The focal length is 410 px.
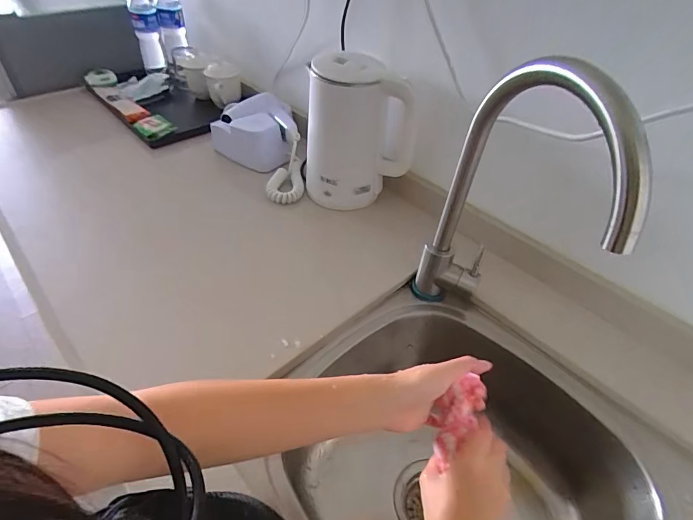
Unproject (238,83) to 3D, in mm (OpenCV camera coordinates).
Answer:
(-228, -372, 855)

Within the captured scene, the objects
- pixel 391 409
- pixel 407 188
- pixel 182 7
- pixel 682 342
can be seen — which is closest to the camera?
pixel 391 409

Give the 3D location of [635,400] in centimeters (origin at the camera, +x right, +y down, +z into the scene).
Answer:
(36.2, 17.7, 50.9)

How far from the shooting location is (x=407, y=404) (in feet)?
1.151

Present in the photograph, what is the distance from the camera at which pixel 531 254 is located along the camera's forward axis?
609 millimetres

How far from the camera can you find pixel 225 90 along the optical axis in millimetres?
878

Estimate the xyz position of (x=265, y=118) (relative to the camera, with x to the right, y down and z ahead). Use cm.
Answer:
(-15.1, -26.3, 75.4)

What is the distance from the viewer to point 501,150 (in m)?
0.549

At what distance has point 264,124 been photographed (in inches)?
29.55

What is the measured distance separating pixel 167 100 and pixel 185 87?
2.18 inches

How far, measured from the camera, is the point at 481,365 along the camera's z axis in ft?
1.271

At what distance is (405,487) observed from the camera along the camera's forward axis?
57.8 centimetres

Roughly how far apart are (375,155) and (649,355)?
49.2 cm

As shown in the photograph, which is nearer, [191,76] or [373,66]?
[373,66]

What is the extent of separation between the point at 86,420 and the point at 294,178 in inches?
24.58

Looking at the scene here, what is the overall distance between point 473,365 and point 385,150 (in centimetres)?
42.1

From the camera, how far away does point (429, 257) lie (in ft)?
1.833

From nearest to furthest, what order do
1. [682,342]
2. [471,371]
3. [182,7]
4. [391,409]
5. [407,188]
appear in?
[391,409] → [471,371] → [682,342] → [407,188] → [182,7]

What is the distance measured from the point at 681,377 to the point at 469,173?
374 mm

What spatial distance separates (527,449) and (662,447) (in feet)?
0.575

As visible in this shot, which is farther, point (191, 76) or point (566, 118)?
point (191, 76)

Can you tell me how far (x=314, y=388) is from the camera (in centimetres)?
33.5
